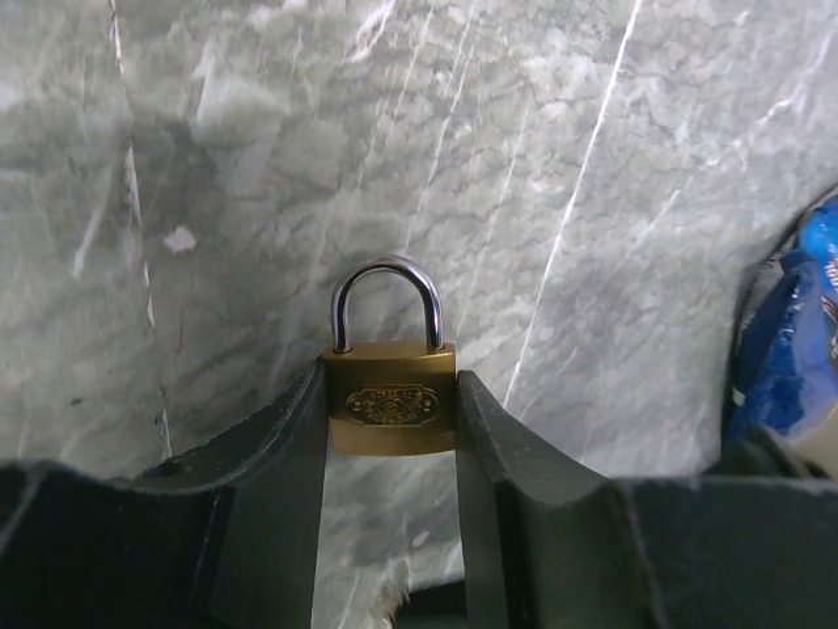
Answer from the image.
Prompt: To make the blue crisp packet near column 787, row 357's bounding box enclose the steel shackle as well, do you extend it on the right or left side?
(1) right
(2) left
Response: (2) left

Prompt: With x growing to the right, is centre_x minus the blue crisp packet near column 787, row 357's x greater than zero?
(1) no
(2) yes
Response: (1) no

